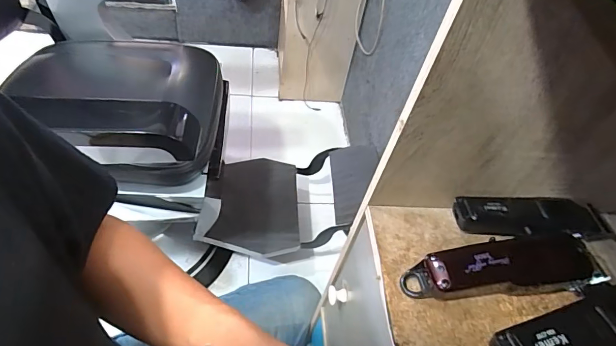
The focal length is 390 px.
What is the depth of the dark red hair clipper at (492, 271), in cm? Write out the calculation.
Edges: (399, 280), (600, 266)
Physical span ≈ 17.8 cm
Span in pixels = sqrt((600 - 399)^2 + (280 - 266)^2) = 201 px
Depth = focal length * physical span / span in pixels = 390 * 17.8 / 201 = 34.5 cm
